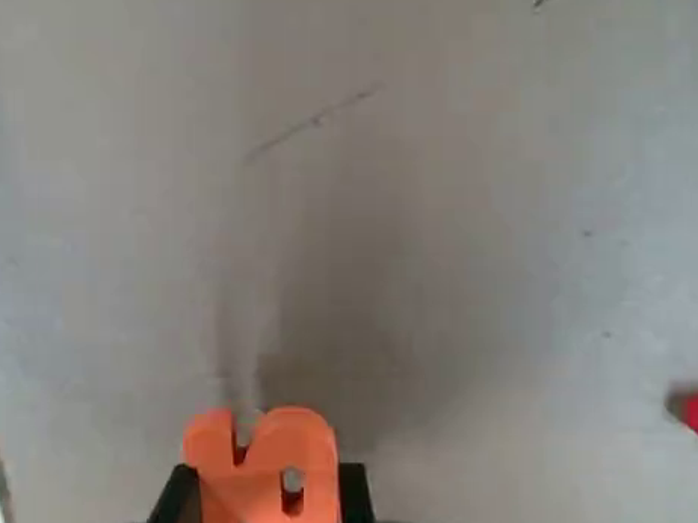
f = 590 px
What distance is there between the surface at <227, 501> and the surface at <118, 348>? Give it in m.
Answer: 0.059 m
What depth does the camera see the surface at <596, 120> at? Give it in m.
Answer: 0.168 m
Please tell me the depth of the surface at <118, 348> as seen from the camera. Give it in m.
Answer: 0.169 m
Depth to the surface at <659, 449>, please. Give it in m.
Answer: 0.191 m
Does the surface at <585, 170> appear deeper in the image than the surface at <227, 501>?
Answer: Yep
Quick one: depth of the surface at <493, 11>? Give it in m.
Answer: 0.160 m
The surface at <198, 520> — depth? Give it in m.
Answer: 0.133 m
